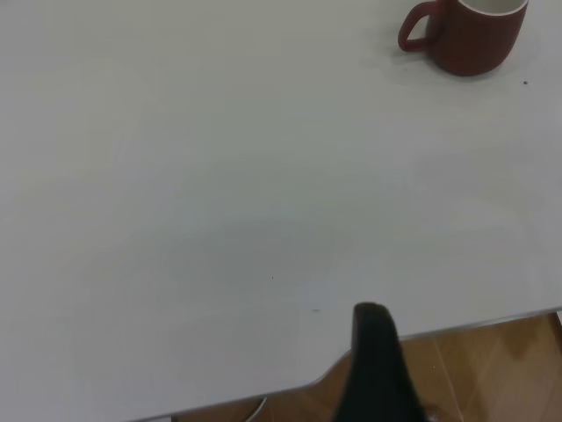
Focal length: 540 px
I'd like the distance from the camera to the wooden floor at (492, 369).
around 139.4 cm
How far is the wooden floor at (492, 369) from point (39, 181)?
around 122.8 cm
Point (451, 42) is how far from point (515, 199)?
around 17.5 cm
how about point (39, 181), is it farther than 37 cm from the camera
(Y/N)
Y
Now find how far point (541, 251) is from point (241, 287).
around 28.0 cm
